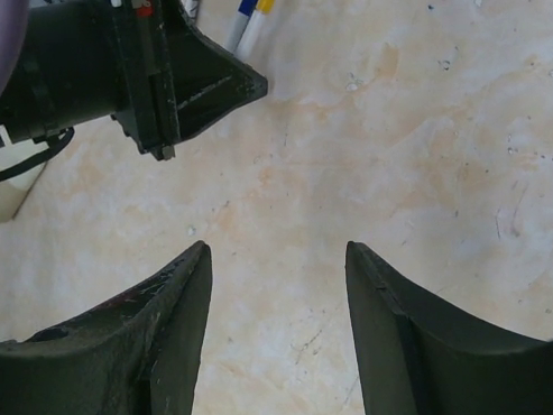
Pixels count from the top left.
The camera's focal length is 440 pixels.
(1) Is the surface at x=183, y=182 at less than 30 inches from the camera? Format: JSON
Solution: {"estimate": true}
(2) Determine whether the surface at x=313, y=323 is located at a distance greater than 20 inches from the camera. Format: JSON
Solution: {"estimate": false}
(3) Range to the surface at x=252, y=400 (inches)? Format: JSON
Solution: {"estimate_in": 12.5}
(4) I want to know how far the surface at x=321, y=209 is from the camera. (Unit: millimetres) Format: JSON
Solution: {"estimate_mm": 286}
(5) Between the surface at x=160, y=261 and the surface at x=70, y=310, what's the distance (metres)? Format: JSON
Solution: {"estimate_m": 0.153}
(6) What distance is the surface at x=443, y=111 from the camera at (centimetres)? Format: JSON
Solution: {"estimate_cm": 23.9}
